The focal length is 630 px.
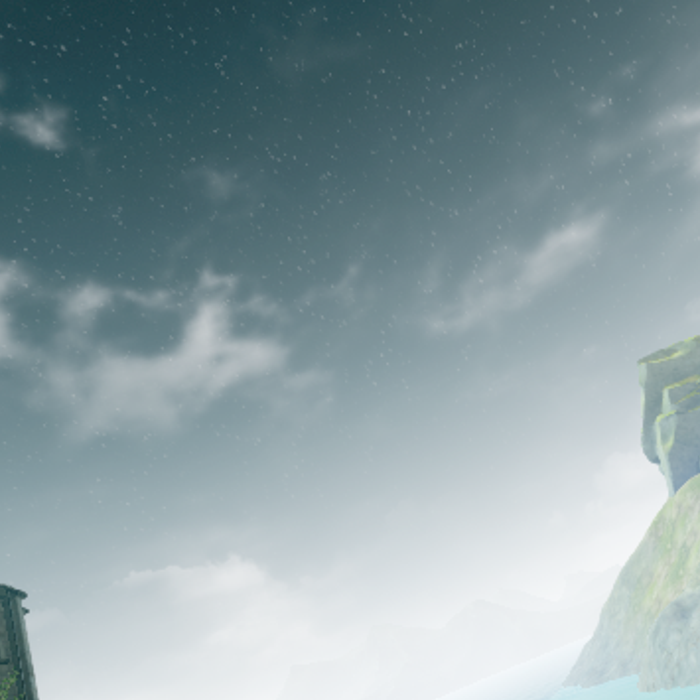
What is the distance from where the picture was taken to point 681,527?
55685mm

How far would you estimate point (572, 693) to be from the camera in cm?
5758

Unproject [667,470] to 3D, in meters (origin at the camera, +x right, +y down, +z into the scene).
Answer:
(29.82, 12.26, 62.39)

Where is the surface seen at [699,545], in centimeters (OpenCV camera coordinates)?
(2686, 1582, 5040)

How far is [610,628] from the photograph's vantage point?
196 ft

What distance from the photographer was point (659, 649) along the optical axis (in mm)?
36966

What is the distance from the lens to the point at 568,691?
5945cm

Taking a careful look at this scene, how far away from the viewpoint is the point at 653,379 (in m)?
68.0

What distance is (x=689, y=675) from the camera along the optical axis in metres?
33.8

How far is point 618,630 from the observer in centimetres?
5814

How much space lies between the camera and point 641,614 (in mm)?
54409
